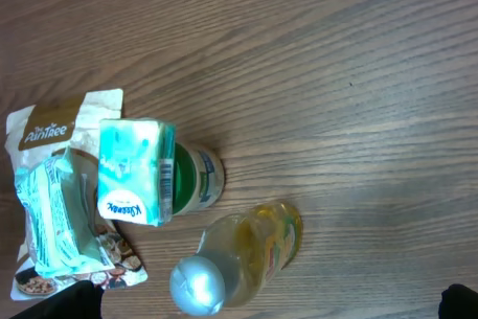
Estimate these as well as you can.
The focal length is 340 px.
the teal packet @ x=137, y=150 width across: 2.1 inches.
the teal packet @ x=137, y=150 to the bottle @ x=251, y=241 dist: 4.2 inches.
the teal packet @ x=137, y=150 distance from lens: 9.4 inches.
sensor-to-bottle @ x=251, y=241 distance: 8.2 inches.
